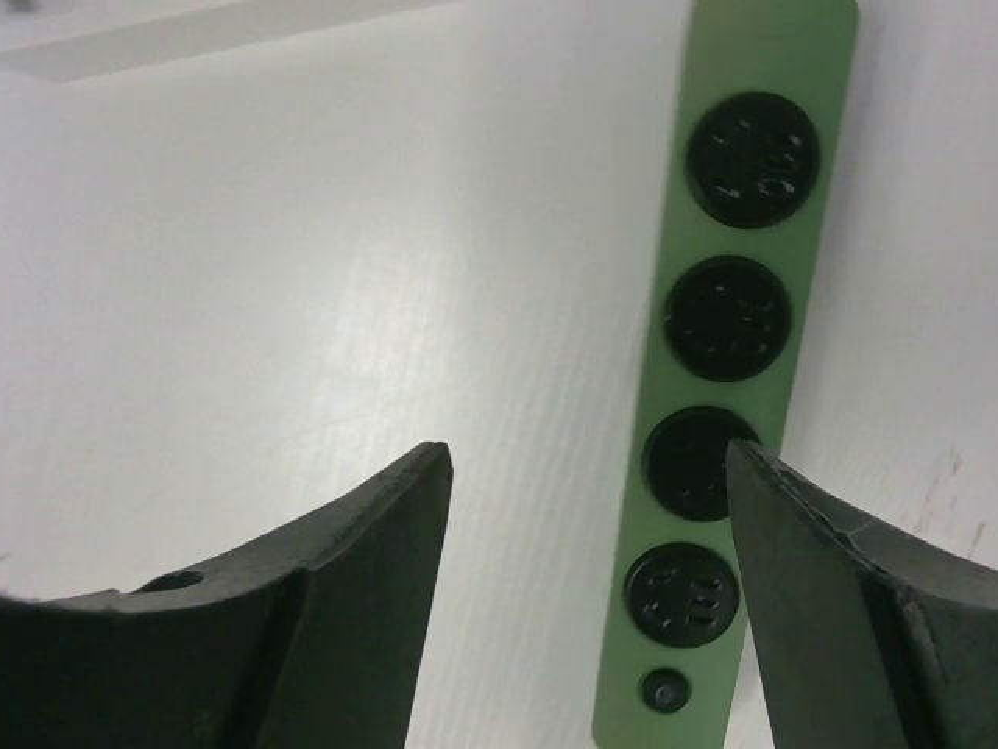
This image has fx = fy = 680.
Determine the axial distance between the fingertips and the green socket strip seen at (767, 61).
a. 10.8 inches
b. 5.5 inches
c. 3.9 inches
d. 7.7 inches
c
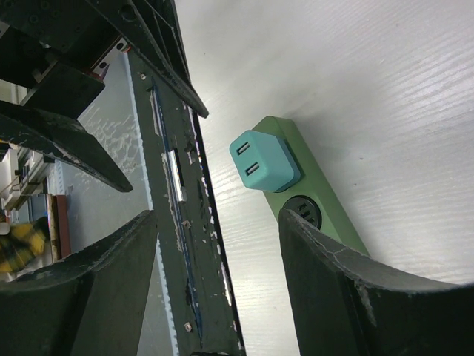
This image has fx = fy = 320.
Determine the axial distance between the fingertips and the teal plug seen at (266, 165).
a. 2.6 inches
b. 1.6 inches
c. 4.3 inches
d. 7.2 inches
a
